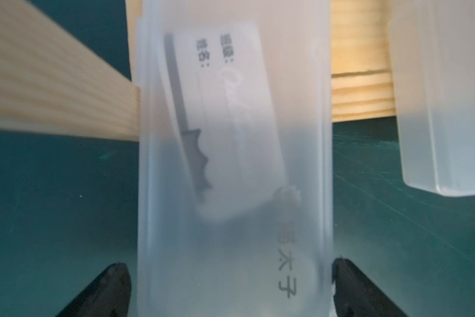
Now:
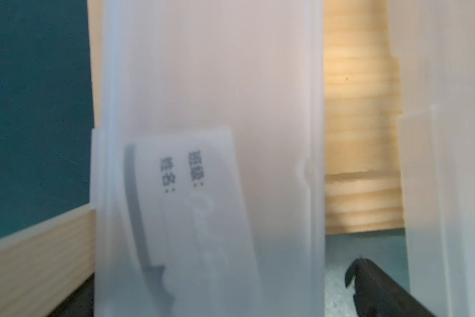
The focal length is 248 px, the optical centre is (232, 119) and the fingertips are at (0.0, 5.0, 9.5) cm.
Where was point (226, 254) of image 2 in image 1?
[252, 119]
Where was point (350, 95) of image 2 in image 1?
[349, 9]
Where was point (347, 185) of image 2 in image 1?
[349, 80]
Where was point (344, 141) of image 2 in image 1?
[345, 46]
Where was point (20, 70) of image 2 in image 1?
out of view
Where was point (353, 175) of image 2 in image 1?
[353, 73]
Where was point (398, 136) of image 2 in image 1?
[389, 39]
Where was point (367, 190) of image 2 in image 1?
[365, 84]
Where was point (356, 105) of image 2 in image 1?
[354, 17]
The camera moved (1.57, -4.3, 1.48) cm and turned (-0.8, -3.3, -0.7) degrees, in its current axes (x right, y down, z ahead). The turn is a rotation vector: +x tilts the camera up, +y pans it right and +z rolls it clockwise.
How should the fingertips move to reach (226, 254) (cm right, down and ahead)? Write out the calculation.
Match in image 1: (252, 119)
Lens distortion: small
Corrected for the turn = (252, 119) rotated by (0.8, 3.3, 0.7) degrees = (266, 116)
Shift in y = 116 - 254 = -138 px
Pixels from centre = 116 - 119 = -3 px
Depth = (focal length * move down - pixels from centre * move ahead) / shift = (248 * (-4.3) - (-3) * 1.48) / (-138) = (-1066.4 - (-4.44)) / (-138) = -1061.96 / (-138) = 7.7 cm
Right of the camera: about -0.2 cm
Down from the camera: about 3.9 cm
Offset = (right, down, depth) - fingertips = (-0.2, 3.9, 7.7) - (0.0, 5.0, 9.5) = (-0.2, -1.1, -1.8) cm
Between the fingers? no
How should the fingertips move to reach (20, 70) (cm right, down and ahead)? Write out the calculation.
Match in image 1: out of view, so can't triangulate
Depth: about 12.4 cm
Right of the camera: about -10.5 cm
Down from the camera: about -2.3 cm
Offset = (right, down, depth) - fingertips = (-10.5, -2.3, 12.4) - (0.0, 5.0, 9.5) = (-10.5, -7.3, 2.9) cm
Between the fingers? no
